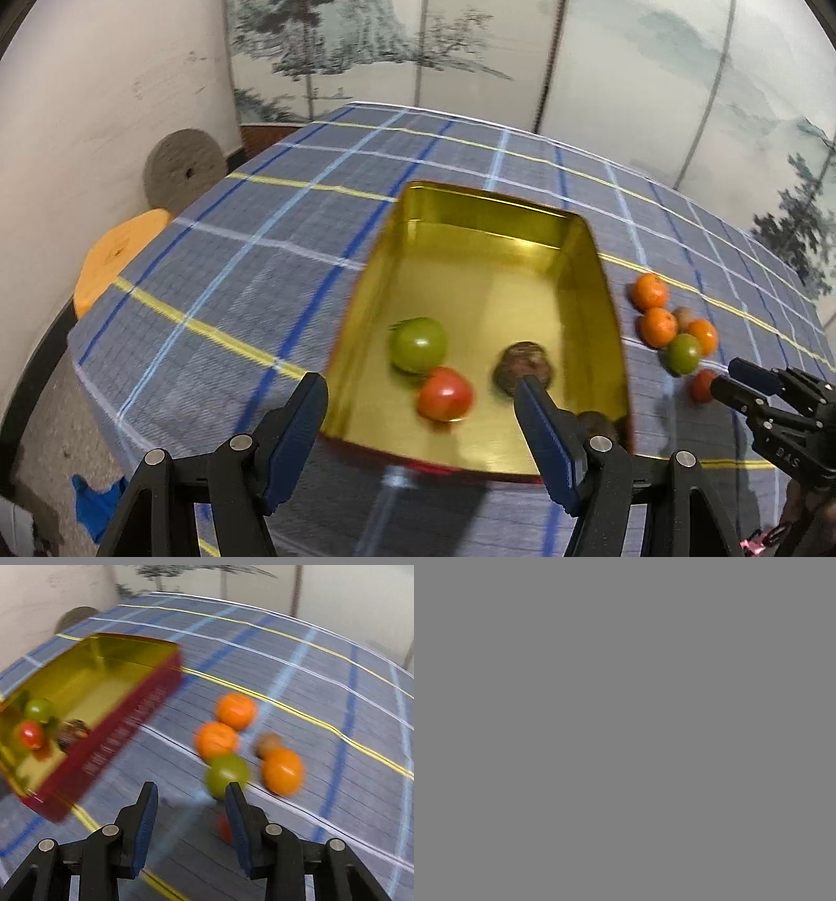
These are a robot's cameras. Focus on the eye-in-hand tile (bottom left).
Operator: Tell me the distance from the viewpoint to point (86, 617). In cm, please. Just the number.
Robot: 132.2
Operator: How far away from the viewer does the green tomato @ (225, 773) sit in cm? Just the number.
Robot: 15.6
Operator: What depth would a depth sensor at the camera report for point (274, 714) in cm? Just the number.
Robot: 24.0
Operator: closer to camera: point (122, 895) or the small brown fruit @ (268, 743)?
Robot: point (122, 895)
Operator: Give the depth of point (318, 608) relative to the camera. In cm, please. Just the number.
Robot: 64.9
